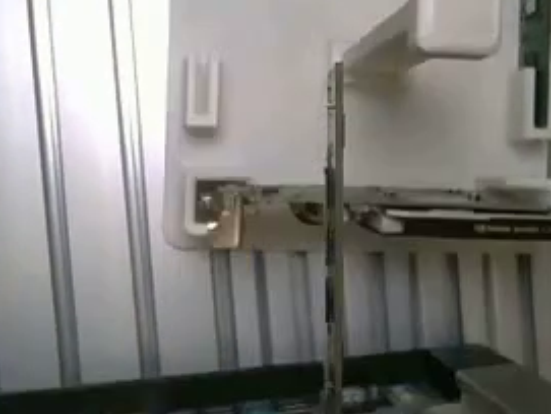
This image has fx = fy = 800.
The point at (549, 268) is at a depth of 0.426 meters.
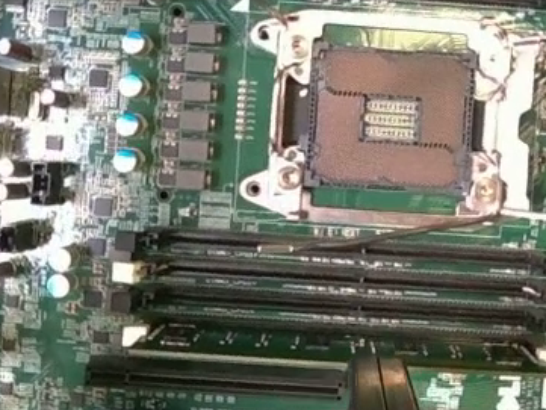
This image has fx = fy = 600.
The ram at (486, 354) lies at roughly 0.200 meters from the camera.
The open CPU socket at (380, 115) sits 0.211 meters from the camera.
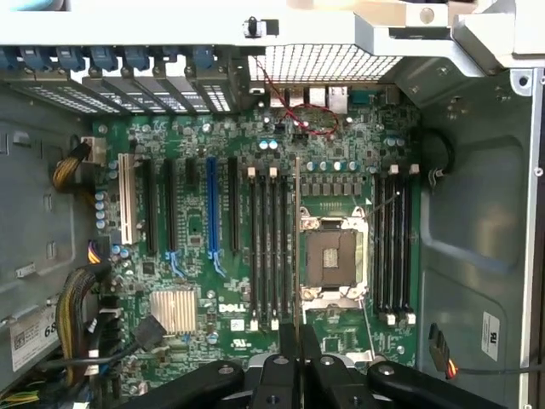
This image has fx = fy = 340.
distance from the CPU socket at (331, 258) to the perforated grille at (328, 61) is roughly 0.185 meters
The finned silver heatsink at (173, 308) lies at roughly 0.334 meters from the camera.
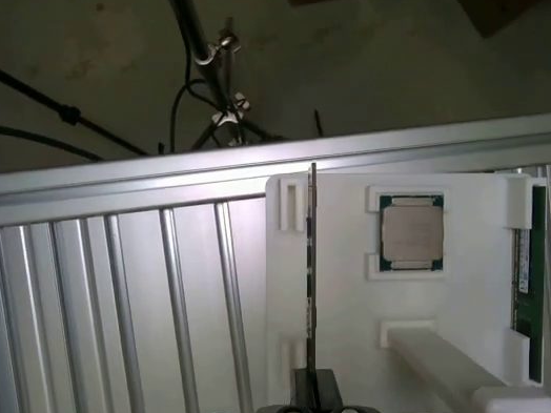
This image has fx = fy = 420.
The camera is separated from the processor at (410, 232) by 0.282 meters.
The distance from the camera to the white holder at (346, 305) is 0.292 meters.
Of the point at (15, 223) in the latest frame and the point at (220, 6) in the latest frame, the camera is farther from the point at (220, 6) in the latest frame.
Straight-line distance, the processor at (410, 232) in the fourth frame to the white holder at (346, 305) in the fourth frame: 0.068 meters.
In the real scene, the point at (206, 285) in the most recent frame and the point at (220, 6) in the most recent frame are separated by 1.058 meters, point to point.
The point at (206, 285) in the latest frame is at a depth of 0.299 meters.
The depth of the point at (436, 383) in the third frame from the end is 0.218 meters.
